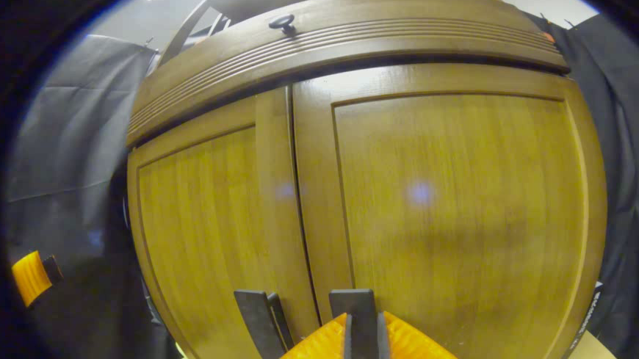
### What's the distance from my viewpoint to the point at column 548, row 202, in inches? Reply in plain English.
In camera coordinates, the point at column 548, row 202 has a depth of 4.8 in.

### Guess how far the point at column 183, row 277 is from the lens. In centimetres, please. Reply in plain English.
The point at column 183, row 277 has a depth from the camera of 23.3 cm.

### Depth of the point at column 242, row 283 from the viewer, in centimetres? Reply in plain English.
The point at column 242, row 283 appears at a camera distance of 20.3 cm.

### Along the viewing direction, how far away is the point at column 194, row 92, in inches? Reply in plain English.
The point at column 194, row 92 lies at roughly 8.8 in from the camera.

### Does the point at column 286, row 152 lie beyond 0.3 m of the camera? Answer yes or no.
No

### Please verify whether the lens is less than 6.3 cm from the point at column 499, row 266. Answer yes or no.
No

